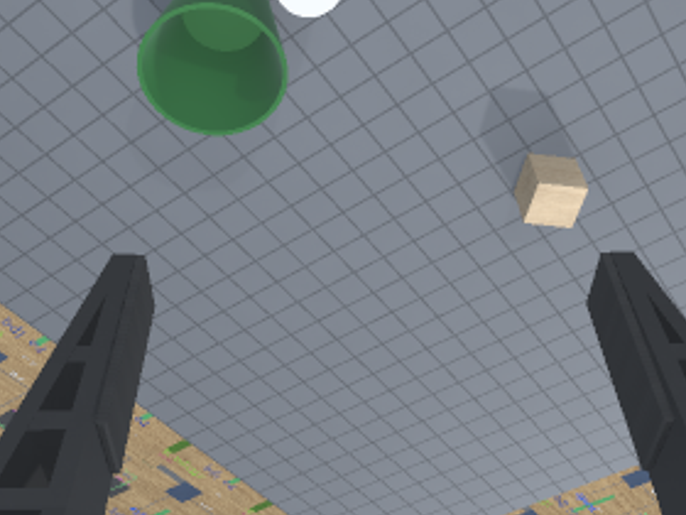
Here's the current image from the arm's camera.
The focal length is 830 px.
<question>Please identify which of the block @ (x=550, y=190) and pixel (x=442, y=489) is nearest the camera.</question>
<answer>It's the block @ (x=550, y=190).</answer>
<question>the depth at the cup @ (x=214, y=55)?</question>
<answer>Close to 513 millimetres.</answer>
<question>Now determine: pixel (x=361, y=324) or pixel (x=246, y=84), which is farther from the camera?</question>
<answer>Pixel (x=361, y=324) is the more distant one.</answer>
<question>ok so pixel (x=515, y=320) and pixel (x=346, y=8), which one is further away from the camera in this shot</question>
<answer>Pixel (x=515, y=320) is deeper.</answer>
